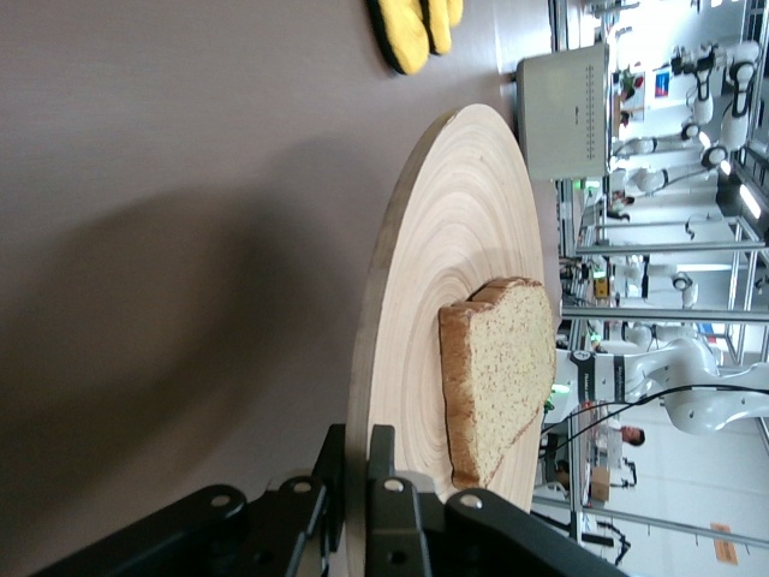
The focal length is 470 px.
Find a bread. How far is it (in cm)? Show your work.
Location: (498, 372)
Endpoints: (492, 281), (505, 458)
Size in pixels = sqrt((505 - 492)^2 + (458 - 281)^2) = 177 px
True size: about 11.6 cm
Depth = focal length * true size / size in pixels = 470 * 11.6 / 177 = 30.8 cm
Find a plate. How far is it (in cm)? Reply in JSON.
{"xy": [445, 277], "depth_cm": 25.7}
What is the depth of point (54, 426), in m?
0.174
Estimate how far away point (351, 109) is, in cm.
36.9
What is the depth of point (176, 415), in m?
0.223
